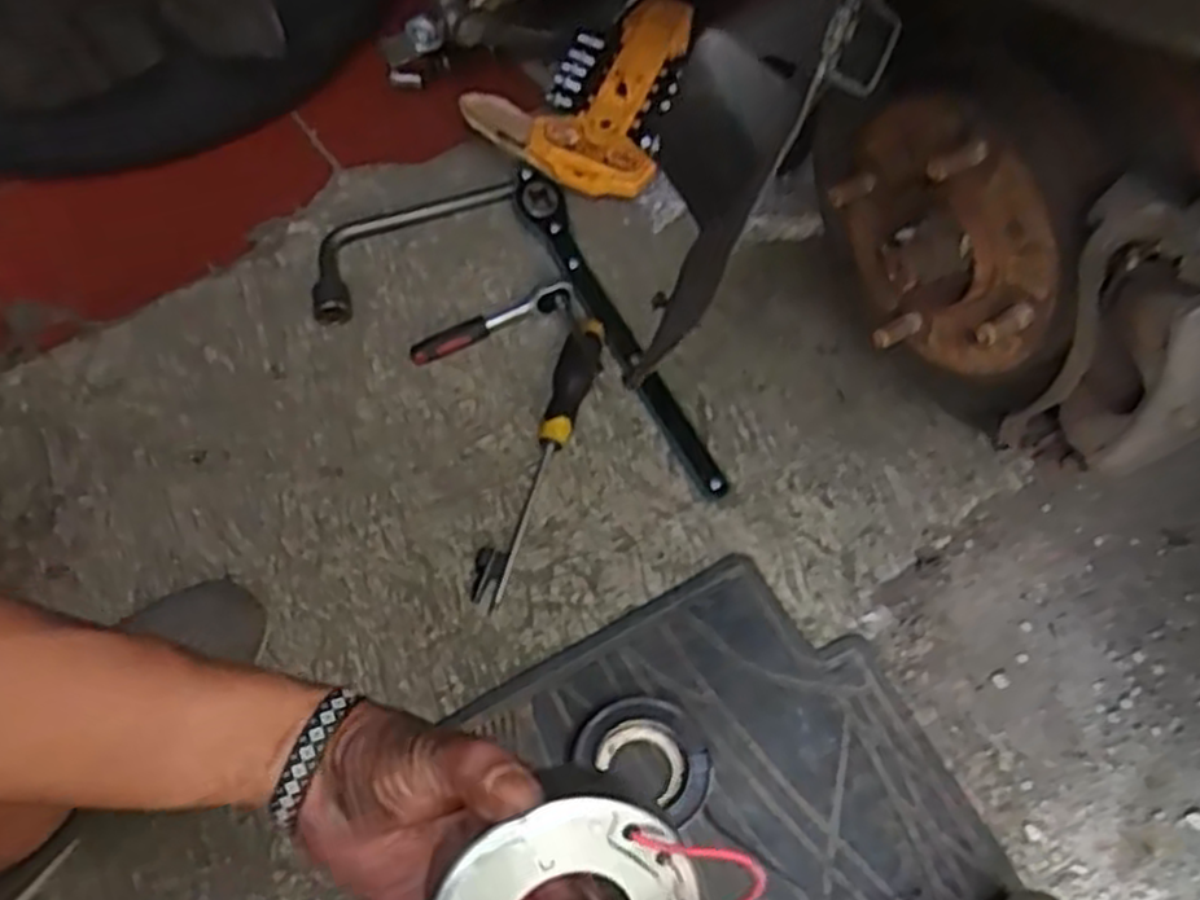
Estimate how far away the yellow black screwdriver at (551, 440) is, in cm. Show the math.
Opposite edges: (592, 321), (495, 610)
Actual size across the view: about 24.0 cm
Size in pixels = sqrt((592 - 495)^2 + (610 - 321)^2) = 305 px
Focal length: about 1000 px
Distance from the camera = focal length * actual size / size in pixels = 1000 * 24.0 / 305 = 78.7 cm
